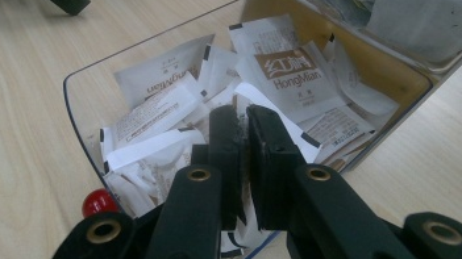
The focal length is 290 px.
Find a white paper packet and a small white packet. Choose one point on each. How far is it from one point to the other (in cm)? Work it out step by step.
White paper packet: pixel (287, 74), depth: about 17.2 cm
Small white packet: pixel (148, 78), depth: about 17.4 cm
Difference in the image plane: about 8.4 cm
Depth difference = 17.4 - 17.2 = 0.2 cm
Straight-line distance = sqrt(difference in the image plane^2 + depth difference^2) = sqrt(8.4^2 + 0.2^2) = 8.4 cm
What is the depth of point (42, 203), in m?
0.159
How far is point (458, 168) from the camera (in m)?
0.234
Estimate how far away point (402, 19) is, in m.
0.120
